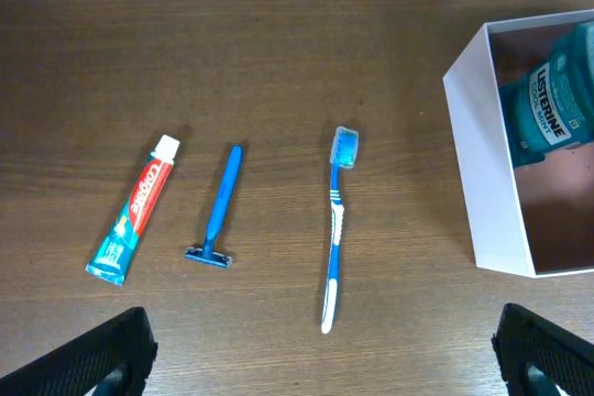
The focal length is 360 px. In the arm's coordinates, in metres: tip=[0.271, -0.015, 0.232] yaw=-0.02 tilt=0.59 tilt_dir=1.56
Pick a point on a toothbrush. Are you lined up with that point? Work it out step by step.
Toothbrush: at (344, 146)
Spot straight below the gripper: (326, 269)
Error right in the picture ≈ 0.016 m
Error up in the picture ≈ 0.113 m
Picture right, in the arm's axes = (cos(yaw), sin(yaw)) = (cos(-0.02), sin(-0.02)) = (1.000, -0.020)
Picture up, in the arm's axes = (-sin(yaw), cos(yaw)) = (0.020, 1.000)
Move = error right * picture right + error up * picture up = 0.016 * (1.000, -0.020) + 0.113 * (0.020, 1.000) = (0.018, 0.113) m
New position = tip + move = (0.271, -0.015) + (0.018, 0.113) = (0.289, 0.098) m
Length of the move = sqrt(0.018^2 + 0.113^2) = 0.114 m
Lined up (within 0.02 m)? 0.114 >= 0.02, so no
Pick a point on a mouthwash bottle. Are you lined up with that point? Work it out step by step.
Mouthwash bottle: at (574, 105)
Spot straight below the gripper: (326, 269)
Error right in the picture ≈ 0.160 m
Error up in the picture ≈ 0.113 m
Picture right, in the arm's axes = (cos(yaw), sin(yaw)) = (cos(-0.02), sin(-0.02)) = (1.000, -0.020)
Picture up, in the arm's axes = (-sin(yaw), cos(yaw)) = (0.020, 1.000)
Move = error right * picture right + error up * picture up = 0.160 * (1.000, -0.020) + 0.113 * (0.020, 1.000) = (0.162, 0.110) m
New position = tip + move = (0.271, -0.015) + (0.162, 0.110) = (0.433, 0.095) m
Length of the move = sqrt(0.162^2 + 0.110^2) = 0.196 m
Lined up (within 0.02 m)? 0.196 >= 0.02, so no
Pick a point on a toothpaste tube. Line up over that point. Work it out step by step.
Toothpaste tube: at (108, 265)
Spot straight below the gripper: (326, 269)
Error right in the picture ≈ -0.197 m
Error up in the picture ≈ 0.002 m
Picture right, in the arm's axes = (cos(yaw), sin(yaw)) = (cos(-0.02), sin(-0.02)) = (1.000, -0.020)
Picture up, in the arm's axes = (-sin(yaw), cos(yaw)) = (0.020, 1.000)
Move = error right * picture right + error up * picture up = -0.197 * (1.000, -0.020) + 0.002 * (0.020, 1.000) = (-0.197, 0.006) m
New position = tip + move = (0.271, -0.015) + (-0.197, 0.006) = (0.074, -0.009) m
Length of the move = sqrt((-0.197)^2 + 0.006^2) = 0.197 m
Lined up before the move (within 0.02 m)? 0.197 >= 0.02, so no
